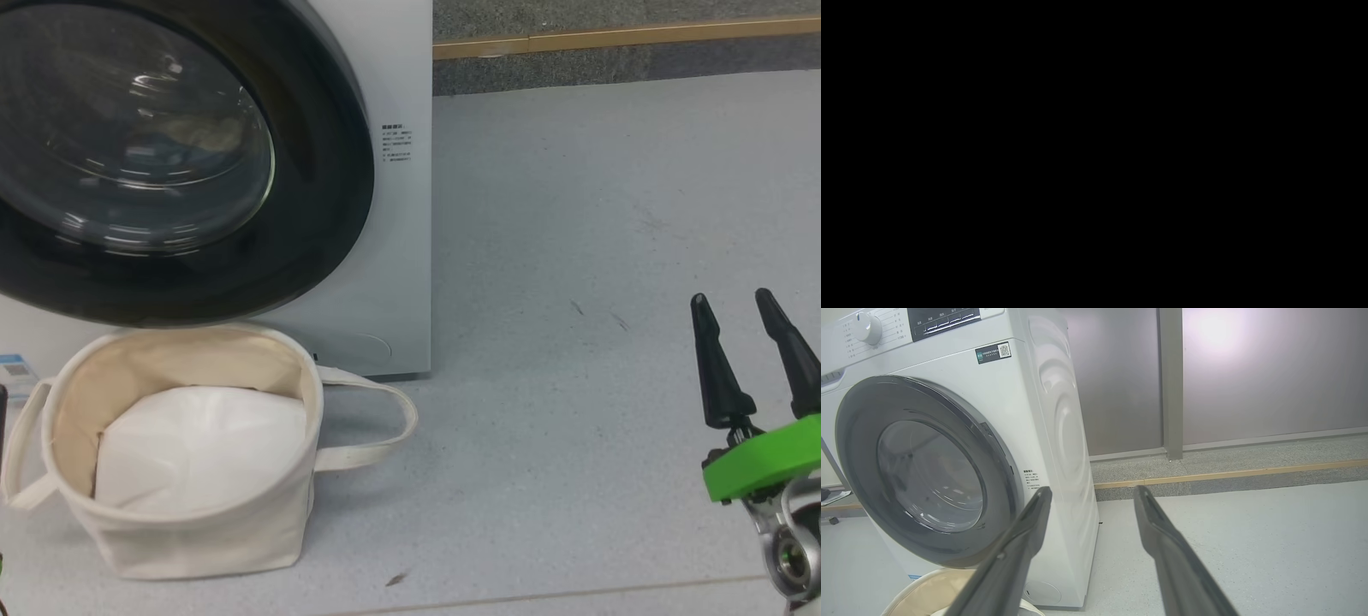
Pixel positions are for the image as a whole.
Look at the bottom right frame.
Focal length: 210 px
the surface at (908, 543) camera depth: 0.548 m
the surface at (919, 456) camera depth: 0.520 m
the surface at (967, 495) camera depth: 0.541 m
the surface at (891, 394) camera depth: 0.413 m
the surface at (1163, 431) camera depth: 1.326 m
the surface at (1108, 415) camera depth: 1.329 m
